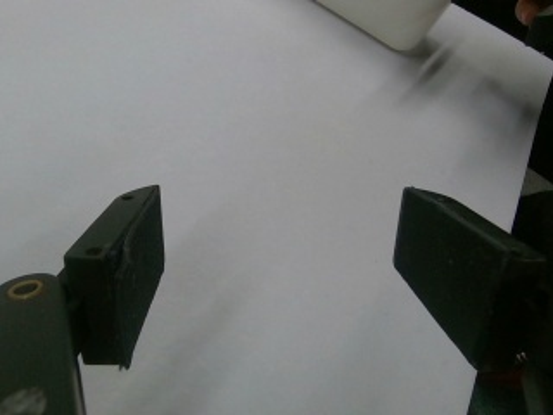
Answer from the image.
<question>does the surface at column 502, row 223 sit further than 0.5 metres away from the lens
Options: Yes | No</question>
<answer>No</answer>
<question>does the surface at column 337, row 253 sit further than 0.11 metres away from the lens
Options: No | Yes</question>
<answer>Yes</answer>
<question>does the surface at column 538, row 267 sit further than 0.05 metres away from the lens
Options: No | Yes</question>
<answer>Yes</answer>
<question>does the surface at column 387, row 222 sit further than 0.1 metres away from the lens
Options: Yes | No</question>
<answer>Yes</answer>
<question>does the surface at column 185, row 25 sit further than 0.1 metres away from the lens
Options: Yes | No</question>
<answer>Yes</answer>
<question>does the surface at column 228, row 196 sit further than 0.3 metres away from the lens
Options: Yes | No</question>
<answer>No</answer>
